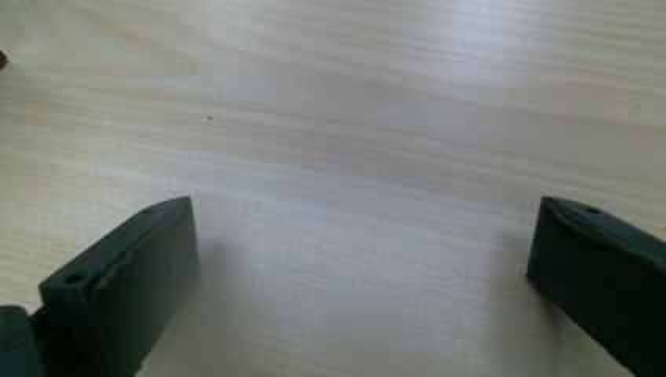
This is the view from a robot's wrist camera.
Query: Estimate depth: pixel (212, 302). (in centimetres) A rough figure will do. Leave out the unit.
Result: 9
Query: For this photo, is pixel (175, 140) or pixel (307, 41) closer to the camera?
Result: pixel (175, 140)
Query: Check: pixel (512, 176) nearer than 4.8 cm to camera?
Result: No.
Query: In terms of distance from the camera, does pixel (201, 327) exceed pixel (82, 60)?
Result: No.
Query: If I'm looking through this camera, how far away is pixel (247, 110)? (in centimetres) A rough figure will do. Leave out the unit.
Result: 12
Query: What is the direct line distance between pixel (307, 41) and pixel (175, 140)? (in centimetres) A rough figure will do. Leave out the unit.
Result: 7
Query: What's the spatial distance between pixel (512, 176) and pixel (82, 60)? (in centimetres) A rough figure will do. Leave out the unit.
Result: 17
